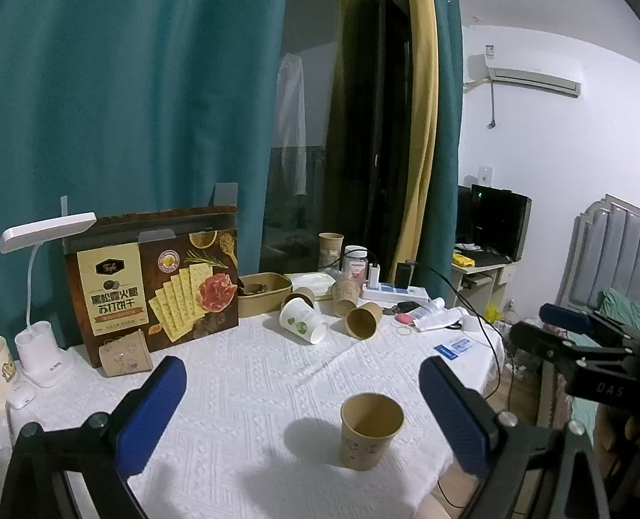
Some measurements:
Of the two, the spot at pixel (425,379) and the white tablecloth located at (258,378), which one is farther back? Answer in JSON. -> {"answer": "white tablecloth located at (258,378)"}
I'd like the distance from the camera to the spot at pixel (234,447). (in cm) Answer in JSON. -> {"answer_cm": 29.8}
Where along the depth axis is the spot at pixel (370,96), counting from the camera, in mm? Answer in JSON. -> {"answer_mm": 1225}
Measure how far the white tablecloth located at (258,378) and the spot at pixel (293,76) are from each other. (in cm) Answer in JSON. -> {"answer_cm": 166.2}
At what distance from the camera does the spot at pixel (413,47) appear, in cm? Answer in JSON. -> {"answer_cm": 98.7}
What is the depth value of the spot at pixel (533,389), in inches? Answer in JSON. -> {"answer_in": 54.8}
